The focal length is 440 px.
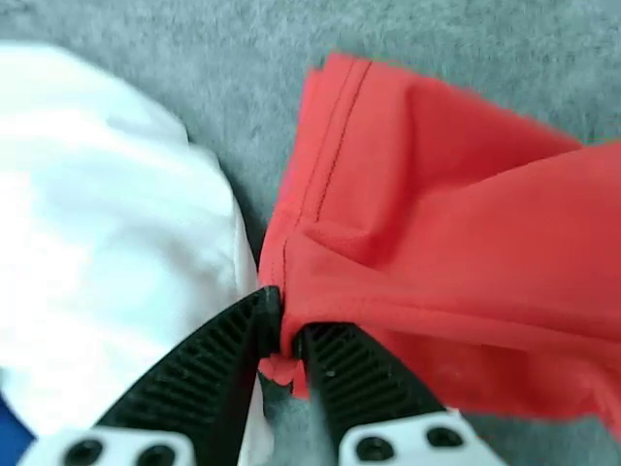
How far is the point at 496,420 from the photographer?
214 mm

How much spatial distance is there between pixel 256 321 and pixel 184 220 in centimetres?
10.8

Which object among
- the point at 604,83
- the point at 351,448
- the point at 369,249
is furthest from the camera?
the point at 604,83

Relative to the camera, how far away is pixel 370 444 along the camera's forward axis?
0.244ft

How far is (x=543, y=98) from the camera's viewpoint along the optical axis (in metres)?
0.229

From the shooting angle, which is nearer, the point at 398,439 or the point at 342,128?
the point at 398,439

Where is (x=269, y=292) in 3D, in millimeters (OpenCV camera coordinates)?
(-9, 19, 128)

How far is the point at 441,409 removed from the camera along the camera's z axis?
8.2 centimetres

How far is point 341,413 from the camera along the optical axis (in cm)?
8.4

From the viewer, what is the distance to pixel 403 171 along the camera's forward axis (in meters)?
0.191

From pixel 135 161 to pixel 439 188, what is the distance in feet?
0.473

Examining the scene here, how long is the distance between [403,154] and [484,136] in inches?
1.65

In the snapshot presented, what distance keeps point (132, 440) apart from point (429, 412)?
2.06 inches

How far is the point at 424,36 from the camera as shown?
227mm

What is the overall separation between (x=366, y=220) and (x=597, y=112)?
0.477ft

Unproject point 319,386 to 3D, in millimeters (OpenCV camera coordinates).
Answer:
(4, 33, 92)

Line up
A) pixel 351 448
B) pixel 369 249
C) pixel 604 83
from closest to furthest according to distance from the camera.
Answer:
pixel 351 448 < pixel 369 249 < pixel 604 83

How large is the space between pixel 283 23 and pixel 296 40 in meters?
0.010

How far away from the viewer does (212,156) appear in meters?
0.229

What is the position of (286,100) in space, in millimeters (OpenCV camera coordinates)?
(-6, -67, 232)

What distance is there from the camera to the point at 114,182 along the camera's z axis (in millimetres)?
210

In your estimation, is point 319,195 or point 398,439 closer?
point 398,439
